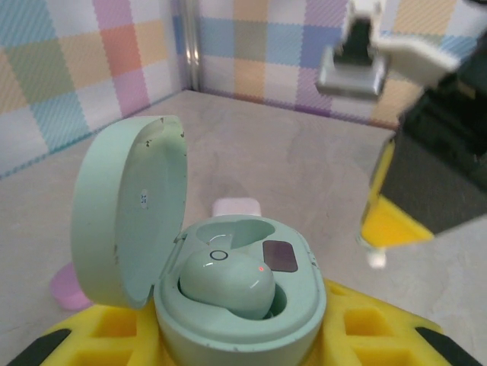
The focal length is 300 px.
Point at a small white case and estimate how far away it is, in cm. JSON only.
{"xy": [237, 208], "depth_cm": 37.3}
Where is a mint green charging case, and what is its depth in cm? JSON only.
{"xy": [221, 333], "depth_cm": 5.3}
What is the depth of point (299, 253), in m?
0.079
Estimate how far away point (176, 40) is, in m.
0.754
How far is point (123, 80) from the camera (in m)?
0.644
